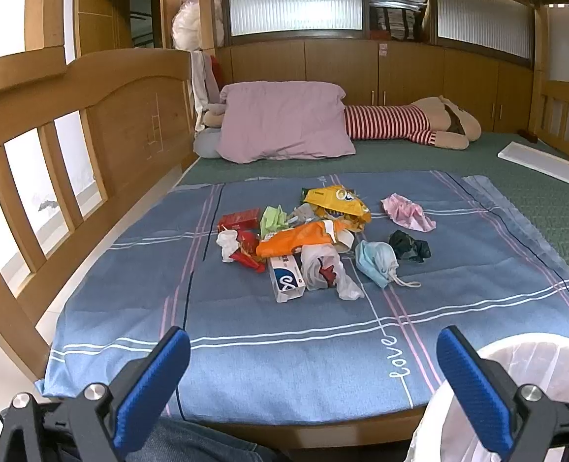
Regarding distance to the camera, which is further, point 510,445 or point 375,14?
point 375,14

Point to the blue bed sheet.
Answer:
[275,322]

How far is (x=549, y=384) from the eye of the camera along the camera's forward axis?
0.744 ft

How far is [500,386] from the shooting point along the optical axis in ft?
0.195

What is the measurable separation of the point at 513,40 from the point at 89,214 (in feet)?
7.270

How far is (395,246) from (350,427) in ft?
0.990

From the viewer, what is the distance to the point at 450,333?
0.293ft

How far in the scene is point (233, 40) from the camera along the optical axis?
1403mm

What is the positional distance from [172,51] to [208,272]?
2.835 ft

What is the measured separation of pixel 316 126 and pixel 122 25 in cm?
251.8

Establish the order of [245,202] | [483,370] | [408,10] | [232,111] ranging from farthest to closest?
1. [408,10]
2. [232,111]
3. [245,202]
4. [483,370]

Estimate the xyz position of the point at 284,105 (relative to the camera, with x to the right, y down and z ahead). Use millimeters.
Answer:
(-8, -488, 1102)

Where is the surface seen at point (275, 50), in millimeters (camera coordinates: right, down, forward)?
(-67, -938, 1372)

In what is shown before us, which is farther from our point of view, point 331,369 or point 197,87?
point 197,87

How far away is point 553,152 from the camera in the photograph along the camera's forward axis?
1.111 m

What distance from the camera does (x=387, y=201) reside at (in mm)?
648

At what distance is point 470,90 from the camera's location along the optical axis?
4.451 ft

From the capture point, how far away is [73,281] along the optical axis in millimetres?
508
